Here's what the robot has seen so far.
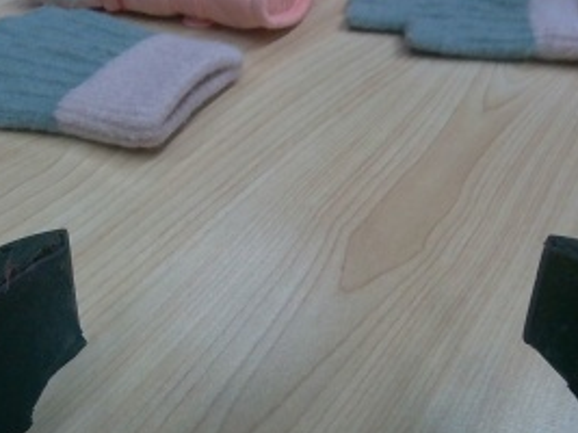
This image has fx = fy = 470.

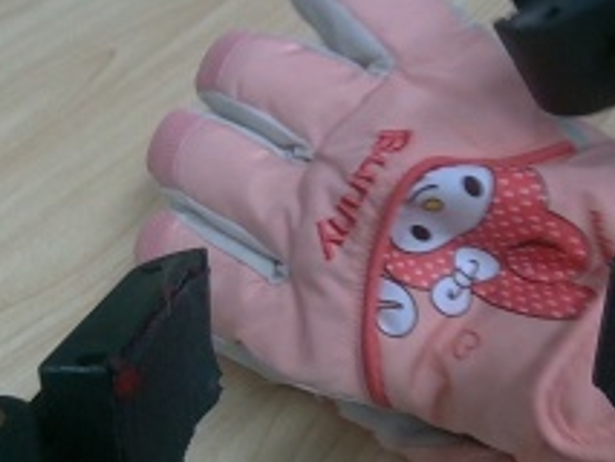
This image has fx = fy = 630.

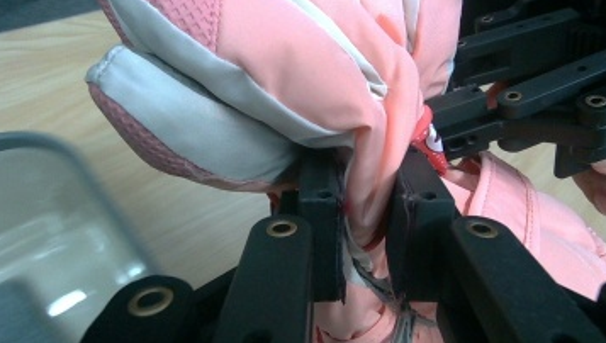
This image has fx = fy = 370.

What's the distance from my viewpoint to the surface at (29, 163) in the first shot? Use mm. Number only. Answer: 189
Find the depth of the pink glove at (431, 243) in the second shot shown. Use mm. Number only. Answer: 135
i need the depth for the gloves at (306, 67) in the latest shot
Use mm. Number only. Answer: 76
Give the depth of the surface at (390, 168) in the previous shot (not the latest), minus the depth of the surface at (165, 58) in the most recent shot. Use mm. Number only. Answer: 51
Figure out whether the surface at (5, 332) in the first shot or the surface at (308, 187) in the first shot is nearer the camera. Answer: surface at (5, 332) in the first shot
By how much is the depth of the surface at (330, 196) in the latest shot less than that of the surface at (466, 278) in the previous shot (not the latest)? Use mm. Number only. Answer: 54
